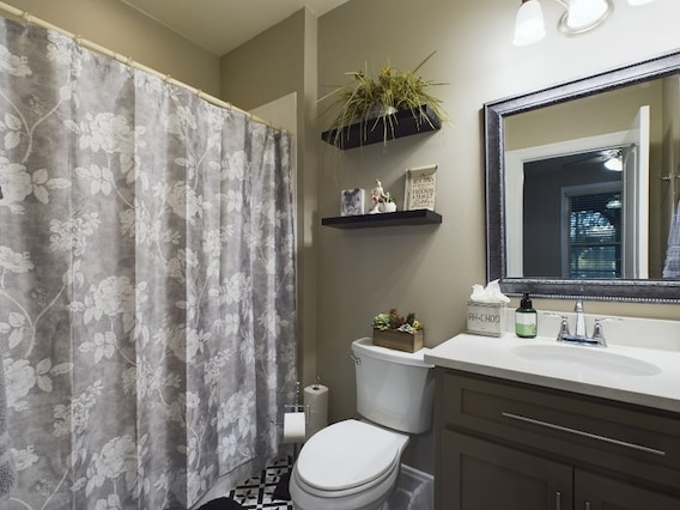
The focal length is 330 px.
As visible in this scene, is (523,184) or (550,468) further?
(523,184)

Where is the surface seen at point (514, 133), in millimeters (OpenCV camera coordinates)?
(744, -521, 1407)

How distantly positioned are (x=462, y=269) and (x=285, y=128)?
4.37 ft

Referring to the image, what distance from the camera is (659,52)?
3.66 feet

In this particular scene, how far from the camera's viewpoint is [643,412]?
0.78m

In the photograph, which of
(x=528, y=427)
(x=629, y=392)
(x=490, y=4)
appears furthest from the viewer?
(x=490, y=4)

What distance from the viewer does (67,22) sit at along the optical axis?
1.69 meters

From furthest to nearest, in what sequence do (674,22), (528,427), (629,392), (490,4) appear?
(490,4) > (674,22) > (528,427) > (629,392)

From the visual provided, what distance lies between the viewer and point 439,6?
159cm

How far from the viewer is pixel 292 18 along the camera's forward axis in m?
2.02

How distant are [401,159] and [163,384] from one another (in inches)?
59.4

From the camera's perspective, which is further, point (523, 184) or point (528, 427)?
point (523, 184)

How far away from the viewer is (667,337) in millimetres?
1095

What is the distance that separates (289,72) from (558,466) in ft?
7.30

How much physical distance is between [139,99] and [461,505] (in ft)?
6.06

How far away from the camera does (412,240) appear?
65.4 inches

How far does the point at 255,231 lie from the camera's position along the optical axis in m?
1.81

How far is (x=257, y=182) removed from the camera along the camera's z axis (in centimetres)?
182

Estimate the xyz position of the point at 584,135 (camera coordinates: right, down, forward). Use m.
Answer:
(0.95, -0.46, 1.27)

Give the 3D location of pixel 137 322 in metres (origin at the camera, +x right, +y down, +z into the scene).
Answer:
(-0.79, 0.26, 1.31)

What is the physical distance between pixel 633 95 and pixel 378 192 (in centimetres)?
102

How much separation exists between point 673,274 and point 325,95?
6.00 ft

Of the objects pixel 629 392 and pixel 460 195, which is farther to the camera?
pixel 460 195
